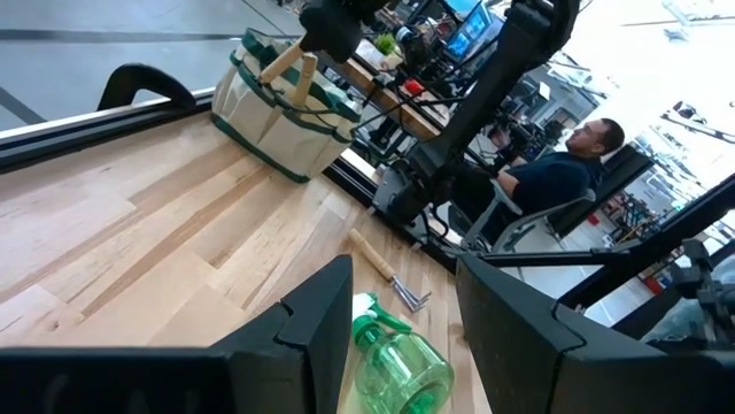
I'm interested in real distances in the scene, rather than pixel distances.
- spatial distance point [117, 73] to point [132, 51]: 225.8 cm
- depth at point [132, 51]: 225.7 cm
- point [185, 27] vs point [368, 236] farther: Point [185, 27]
